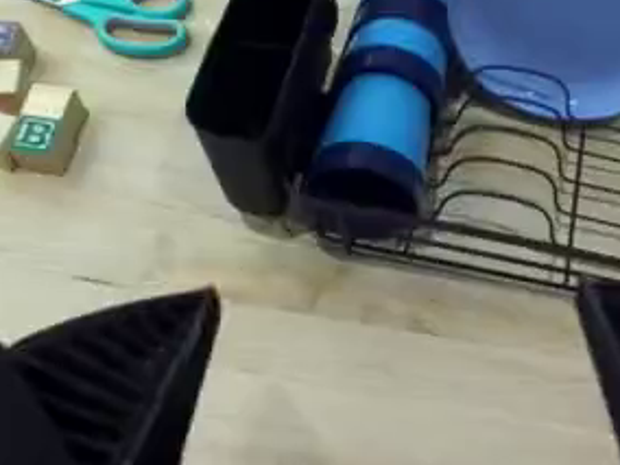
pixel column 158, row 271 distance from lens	0.563 meters
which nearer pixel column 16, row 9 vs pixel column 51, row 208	pixel column 51, row 208
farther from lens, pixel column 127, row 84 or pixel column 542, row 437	pixel column 127, row 84
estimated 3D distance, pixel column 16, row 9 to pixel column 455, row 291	0.430 meters
